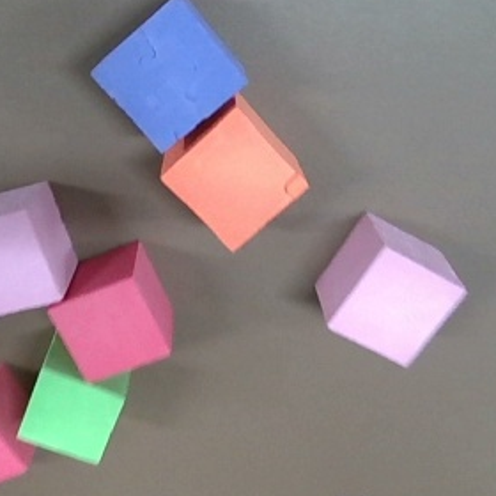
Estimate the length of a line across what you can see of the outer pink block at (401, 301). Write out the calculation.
Physical size ≈ 7.9 cm
Opposite edges: (334, 257), (439, 327)
Apparent size = √((439 − 334)² + (327 − 257)²) = 126 px
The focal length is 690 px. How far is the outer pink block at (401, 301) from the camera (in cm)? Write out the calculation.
Depth = focal length × physical size ÷ apparent size = 690 × 7.9 ÷ 126 = 43.3 cm
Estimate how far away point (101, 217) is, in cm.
46.2
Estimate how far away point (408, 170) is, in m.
0.44
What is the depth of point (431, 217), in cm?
45.0
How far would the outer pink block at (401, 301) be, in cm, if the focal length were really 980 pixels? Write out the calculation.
Depth = focal length × physical size ÷ apparent size = 980 × 7.9 ÷ 126 = 61.4 cm
